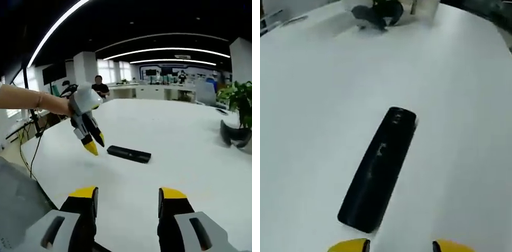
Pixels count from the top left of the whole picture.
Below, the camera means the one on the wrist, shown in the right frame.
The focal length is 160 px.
What distance is the black remote control seen at <378, 170> from the camera at, in cm? Roughly is fine.
Approximately 17 cm.
which is nearer, the spot at pixel <457, 111> or the white table seen at <265, 153>
The white table seen at <265, 153>.
Is the spot at pixel <419, 181> nearer to the point the photo was taken from than the spot at pixel <366, 91>? Yes or no?
Yes.
How far away from the viewer does the spot at pixel <321, 183> sit, in cm? Roughly is fine.
Approximately 17 cm.
Find the depth of the spot at pixel <343, 62>. Answer in cm. Roughly is fine.
Approximately 32 cm.
Which is more close to camera, the spot at pixel <452, 85> or the spot at pixel <481, 245>?
The spot at pixel <481, 245>.
